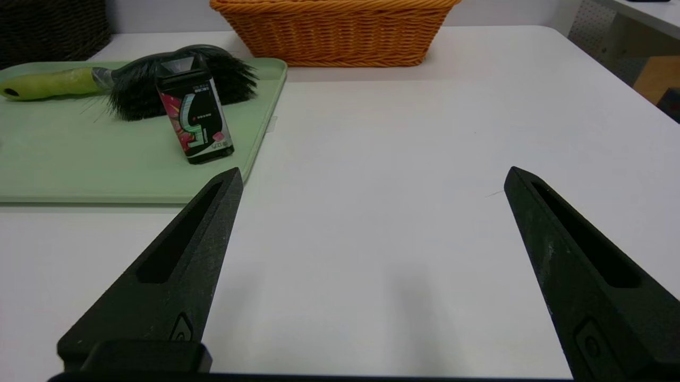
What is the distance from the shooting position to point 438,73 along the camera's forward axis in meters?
0.426

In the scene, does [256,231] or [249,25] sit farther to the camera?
[249,25]

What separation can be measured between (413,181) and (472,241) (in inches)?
2.72

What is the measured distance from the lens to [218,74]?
0.356 metres

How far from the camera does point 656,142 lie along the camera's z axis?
0.307m

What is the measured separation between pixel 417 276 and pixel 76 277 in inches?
8.52

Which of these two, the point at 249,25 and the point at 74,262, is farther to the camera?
the point at 249,25

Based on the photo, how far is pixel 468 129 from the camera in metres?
0.330

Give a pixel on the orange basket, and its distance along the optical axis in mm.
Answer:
[332,28], 405 mm

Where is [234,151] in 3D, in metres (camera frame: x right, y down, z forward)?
(-0.098, -0.038, 0.311)

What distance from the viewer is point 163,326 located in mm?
66

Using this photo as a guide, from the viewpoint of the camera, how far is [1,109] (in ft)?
1.254

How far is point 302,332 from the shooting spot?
18.8 centimetres

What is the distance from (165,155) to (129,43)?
1.218 feet

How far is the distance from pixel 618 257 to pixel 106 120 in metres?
0.429

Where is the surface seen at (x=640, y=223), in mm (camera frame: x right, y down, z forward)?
(207, 21, 237)

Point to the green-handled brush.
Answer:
(133,79)

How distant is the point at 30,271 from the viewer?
0.223m

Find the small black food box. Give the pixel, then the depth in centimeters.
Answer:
(196, 119), 27.7 centimeters
